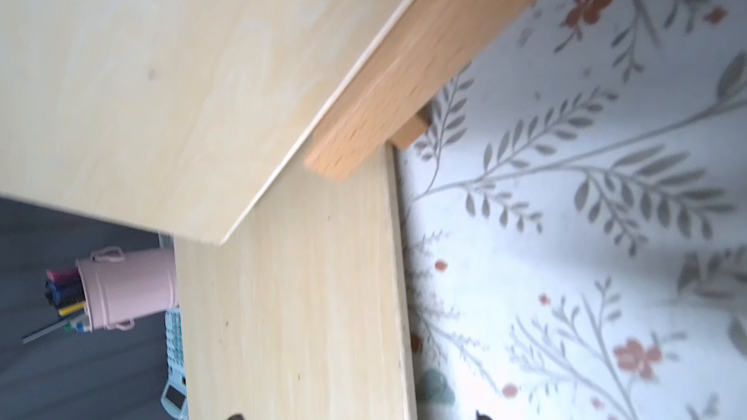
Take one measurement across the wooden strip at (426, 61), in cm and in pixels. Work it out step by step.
True size ≈ 2.2 cm
Edges: (391, 30), (448, 80)
Size in pixels = sqrt((448 - 391)^2 + (80 - 30)^2) = 76 px
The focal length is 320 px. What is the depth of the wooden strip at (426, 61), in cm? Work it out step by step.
Depth = focal length * true size / size in pixels = 320 * 2.2 / 76 = 9.3 cm
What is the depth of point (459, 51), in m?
0.093
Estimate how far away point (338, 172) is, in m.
0.134
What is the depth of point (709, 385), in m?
0.100
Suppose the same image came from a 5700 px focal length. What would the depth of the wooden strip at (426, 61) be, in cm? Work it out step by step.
Depth = focal length * true size / size in pixels = 5700 * 2.2 / 76 = 165.0 cm
